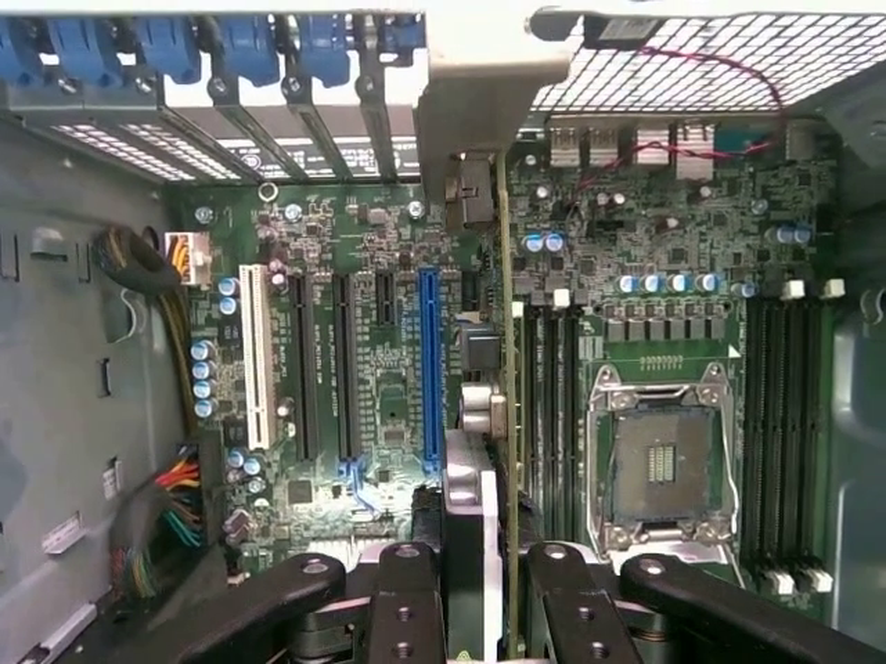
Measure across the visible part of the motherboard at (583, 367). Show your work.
Real span ≈ 31.1 cm
Endpoints: (194, 343), (822, 383)
Span in pixels = √((822 − 194)² + (383 − 343)²) = 629 px
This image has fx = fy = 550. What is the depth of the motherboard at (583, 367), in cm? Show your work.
Depth = focal length × real span ÷ span in pixels = 550 × 31.1 ÷ 629 = 27.2 cm
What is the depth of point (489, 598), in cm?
11.2
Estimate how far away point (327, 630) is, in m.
0.093
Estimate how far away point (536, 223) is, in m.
0.265
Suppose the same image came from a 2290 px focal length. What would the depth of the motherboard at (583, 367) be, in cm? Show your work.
Depth = focal length × real span ÷ span in pixels = 2290 × 31.1 ÷ 629 = 113.2 cm
